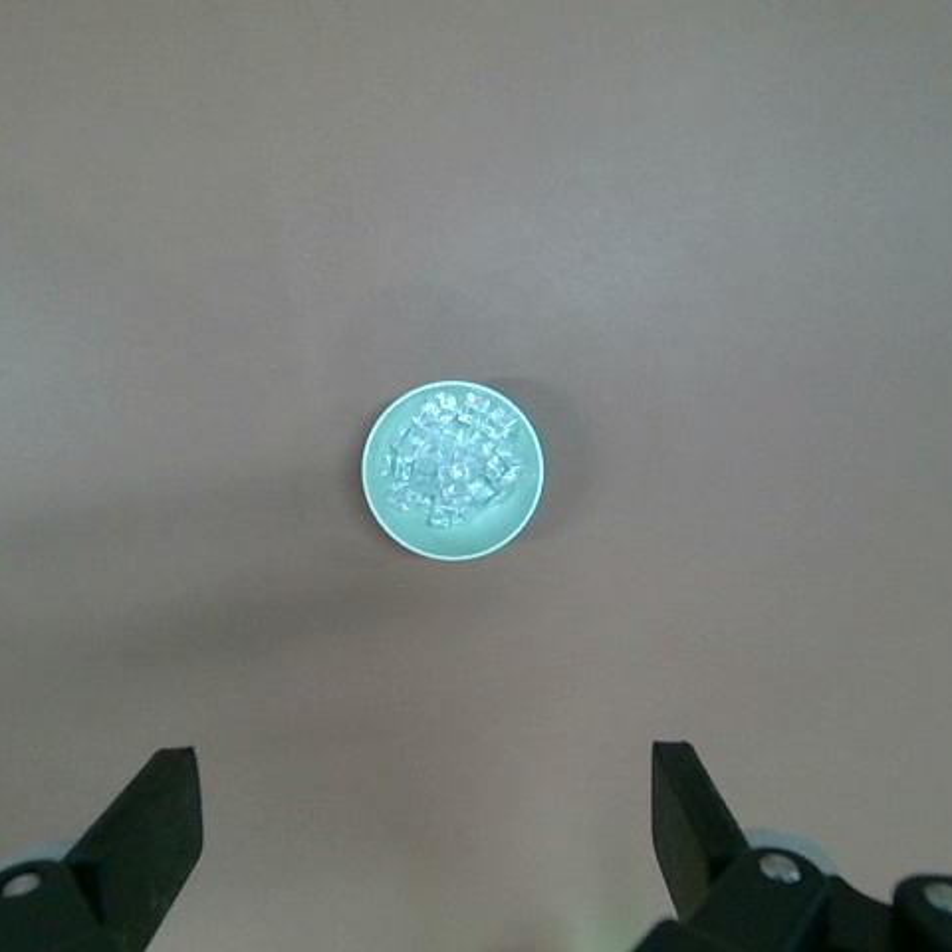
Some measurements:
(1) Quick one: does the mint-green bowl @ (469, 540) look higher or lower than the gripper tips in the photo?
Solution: In the photo, the mint-green bowl @ (469, 540) appears higher than the gripper tips.
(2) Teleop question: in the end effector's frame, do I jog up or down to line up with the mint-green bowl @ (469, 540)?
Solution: You'd move down.
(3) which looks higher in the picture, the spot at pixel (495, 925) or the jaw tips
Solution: In the picture, the jaw tips appear higher than the spot at pixel (495, 925).
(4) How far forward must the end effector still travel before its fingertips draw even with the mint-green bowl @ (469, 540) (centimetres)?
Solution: It's 43 centimetres.
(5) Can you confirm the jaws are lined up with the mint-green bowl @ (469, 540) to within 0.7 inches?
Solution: no
